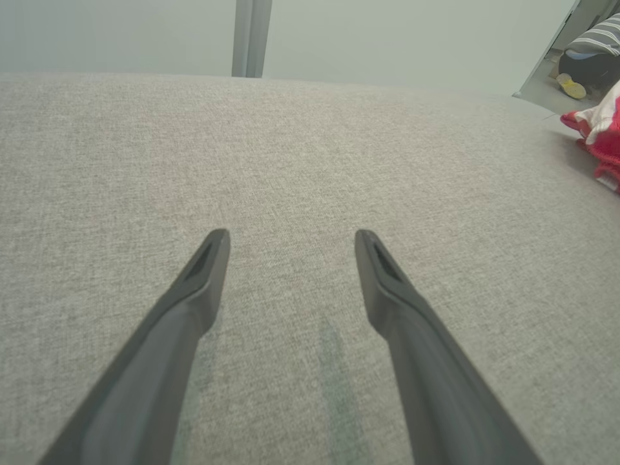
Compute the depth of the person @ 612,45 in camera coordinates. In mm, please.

1869

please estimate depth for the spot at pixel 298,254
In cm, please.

14.4

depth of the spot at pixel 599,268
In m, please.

0.199

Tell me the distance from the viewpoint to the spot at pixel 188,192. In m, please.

0.152

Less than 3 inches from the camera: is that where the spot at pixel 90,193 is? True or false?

False.

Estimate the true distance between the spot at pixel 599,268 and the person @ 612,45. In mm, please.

2585

